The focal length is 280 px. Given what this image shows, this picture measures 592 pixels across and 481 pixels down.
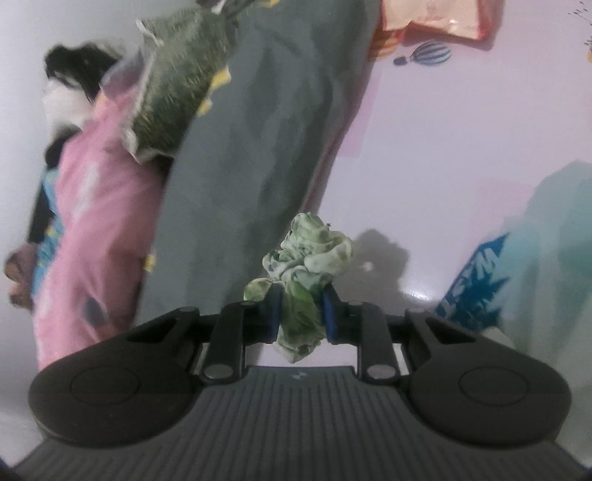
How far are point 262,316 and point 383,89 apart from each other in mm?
238

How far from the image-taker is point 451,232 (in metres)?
0.174

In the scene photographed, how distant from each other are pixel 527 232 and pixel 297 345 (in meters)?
0.157

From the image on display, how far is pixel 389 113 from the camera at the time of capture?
0.226 metres

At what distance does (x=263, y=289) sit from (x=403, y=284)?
11.3 cm

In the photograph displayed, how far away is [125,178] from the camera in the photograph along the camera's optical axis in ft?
1.119

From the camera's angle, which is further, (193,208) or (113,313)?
(113,313)

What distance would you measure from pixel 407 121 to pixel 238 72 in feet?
0.562

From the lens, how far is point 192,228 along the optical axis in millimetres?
232

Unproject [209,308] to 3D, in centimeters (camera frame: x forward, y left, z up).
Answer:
(22.5, 7.9, -6.6)

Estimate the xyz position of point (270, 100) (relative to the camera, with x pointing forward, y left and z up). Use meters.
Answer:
(0.226, 0.027, 0.117)

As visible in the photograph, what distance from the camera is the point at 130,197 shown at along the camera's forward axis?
1.110 ft

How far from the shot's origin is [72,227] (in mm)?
314

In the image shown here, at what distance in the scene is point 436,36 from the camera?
20.6 cm

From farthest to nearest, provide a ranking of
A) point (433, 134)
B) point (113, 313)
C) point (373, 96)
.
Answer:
point (113, 313) → point (373, 96) → point (433, 134)

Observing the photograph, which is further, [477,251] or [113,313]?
[113,313]

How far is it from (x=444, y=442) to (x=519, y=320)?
12.3 cm

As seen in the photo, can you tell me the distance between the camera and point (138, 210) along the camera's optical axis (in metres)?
0.343

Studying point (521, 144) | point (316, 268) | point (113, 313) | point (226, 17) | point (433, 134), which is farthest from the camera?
point (226, 17)

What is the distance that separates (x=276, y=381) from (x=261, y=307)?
4.3 centimetres

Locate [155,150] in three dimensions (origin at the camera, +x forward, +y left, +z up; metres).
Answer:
(0.339, 0.204, 0.115)

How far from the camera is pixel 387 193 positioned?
0.213 metres
